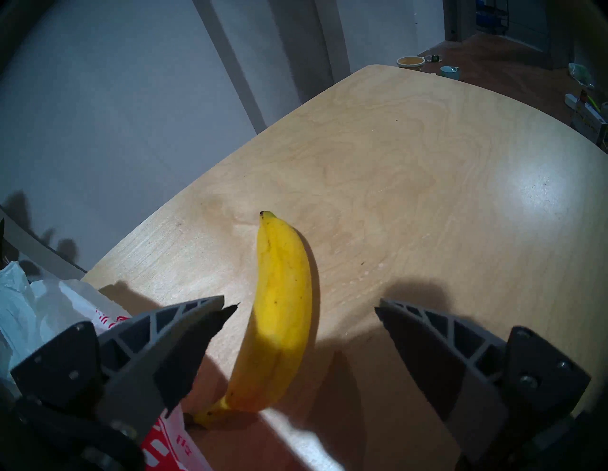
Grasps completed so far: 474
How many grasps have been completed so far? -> So far, 474 grasps have been completed.
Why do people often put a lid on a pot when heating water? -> A lid traps heat, so the water boils faster.
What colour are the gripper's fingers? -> Black and dark grey
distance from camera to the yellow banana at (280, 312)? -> About 121 mm.
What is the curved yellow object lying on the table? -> It is a banana.
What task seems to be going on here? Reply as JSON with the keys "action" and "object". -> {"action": "pick up", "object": "banana"}
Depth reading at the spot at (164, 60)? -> Its depth is about 816 mm.
